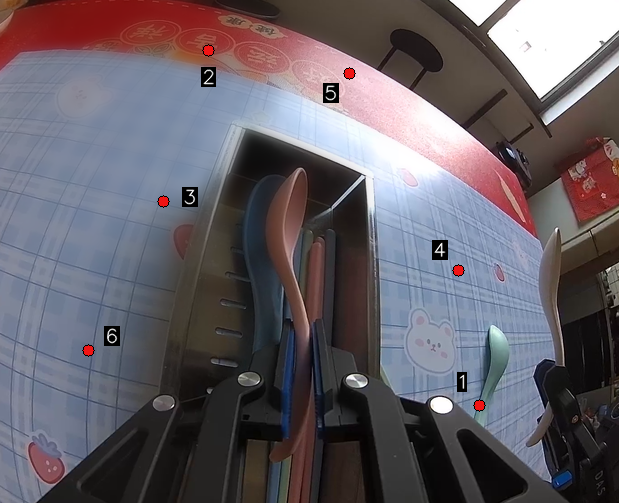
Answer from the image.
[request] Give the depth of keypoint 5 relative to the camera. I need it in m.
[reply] Approx. 0.334 m
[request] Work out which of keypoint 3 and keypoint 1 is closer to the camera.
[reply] Keypoint 3
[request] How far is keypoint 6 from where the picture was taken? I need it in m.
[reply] Approx. 0.097 m
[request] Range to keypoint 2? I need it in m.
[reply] Approx. 0.228 m
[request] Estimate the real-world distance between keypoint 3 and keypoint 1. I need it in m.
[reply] Approx. 0.308 m
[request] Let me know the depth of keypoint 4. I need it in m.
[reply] Approx. 0.255 m
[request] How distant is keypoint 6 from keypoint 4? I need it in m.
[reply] Approx. 0.307 m
